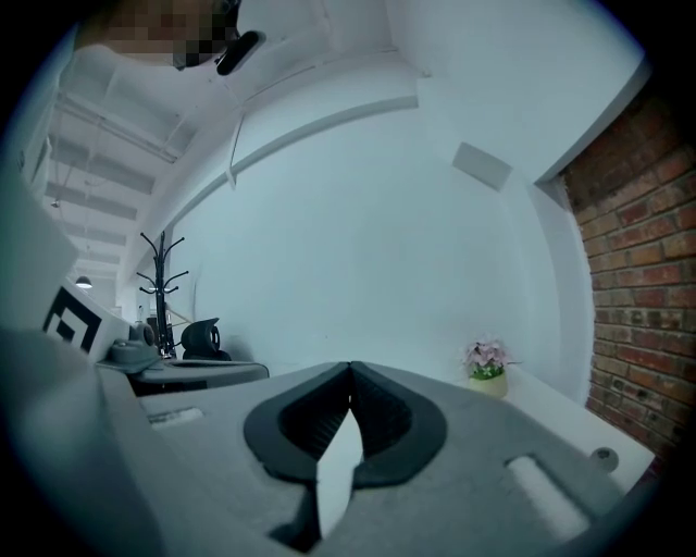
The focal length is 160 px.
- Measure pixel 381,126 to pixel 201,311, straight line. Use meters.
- Close to 1.668 m.
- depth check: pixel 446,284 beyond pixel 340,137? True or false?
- false
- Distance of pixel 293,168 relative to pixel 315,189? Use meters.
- About 0.261 m, straight-line.
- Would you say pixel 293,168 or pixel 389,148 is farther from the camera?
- pixel 293,168
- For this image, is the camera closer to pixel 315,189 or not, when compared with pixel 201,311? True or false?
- true
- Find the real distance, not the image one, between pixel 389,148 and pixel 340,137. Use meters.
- Just about 0.307 m.
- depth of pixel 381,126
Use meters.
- It's 0.726 m away.
